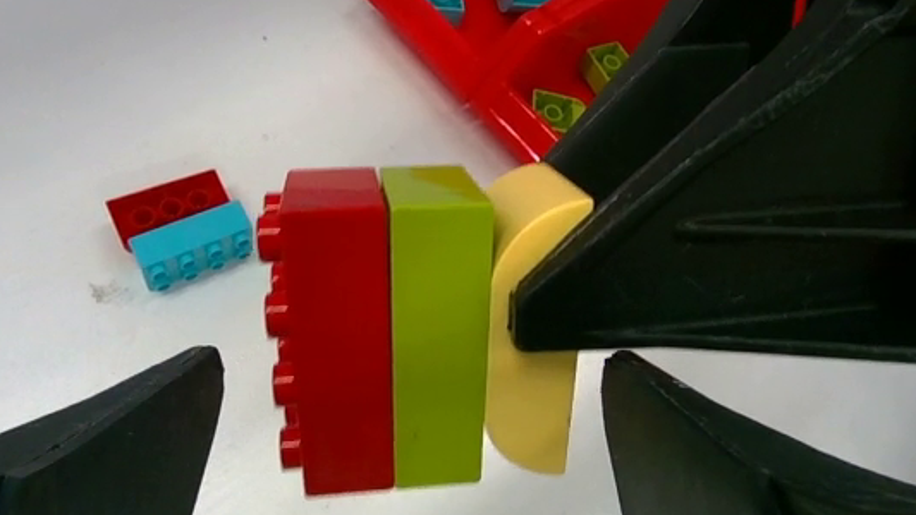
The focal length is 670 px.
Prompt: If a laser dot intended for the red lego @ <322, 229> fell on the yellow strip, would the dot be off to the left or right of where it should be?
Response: right

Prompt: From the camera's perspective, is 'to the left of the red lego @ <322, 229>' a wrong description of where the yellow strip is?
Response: yes

